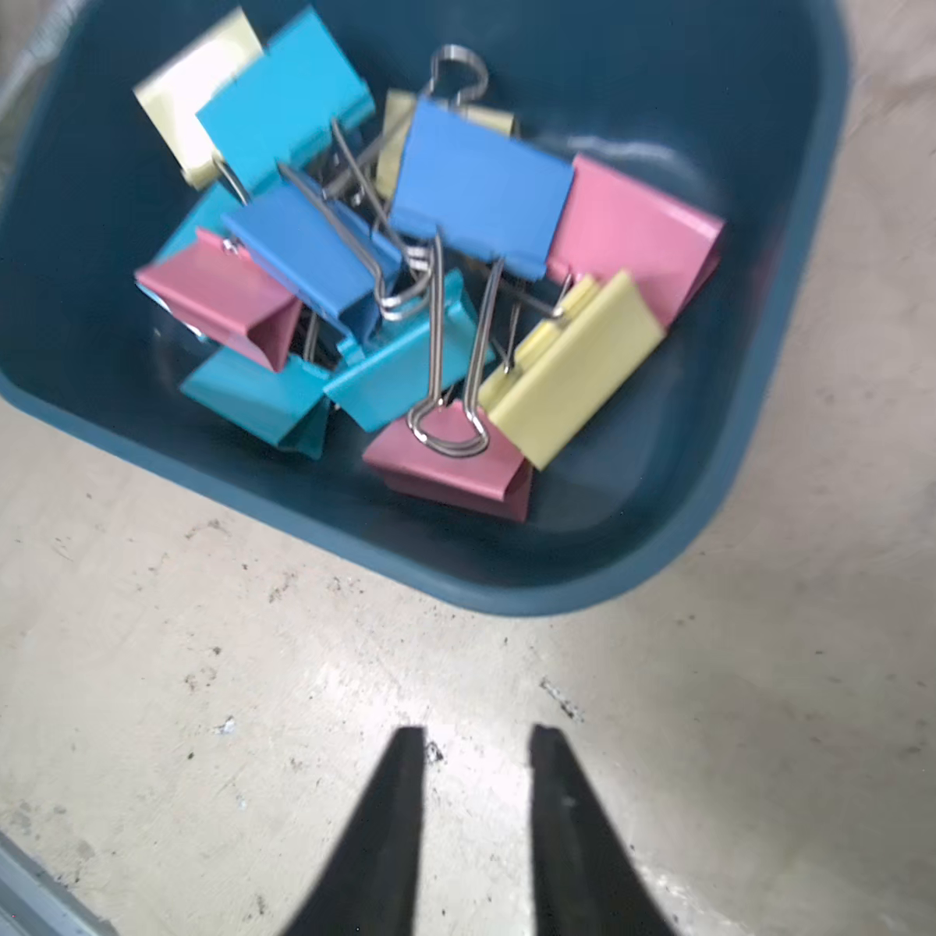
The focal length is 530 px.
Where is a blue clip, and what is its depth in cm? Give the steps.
Position in the image: (482, 189)
Edge pixels: (401, 161), (559, 220)
Span in the image = sqrt((559 - 401)**2 + (220 - 161)**2) = 169 px
True span ~ 5.2 cm
Depth = focal length * true span / span in the image = 530 * 5.2 / 169 = 16.3 cm
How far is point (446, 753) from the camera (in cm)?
17.0
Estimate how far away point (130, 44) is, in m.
0.189
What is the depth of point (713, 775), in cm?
14.8
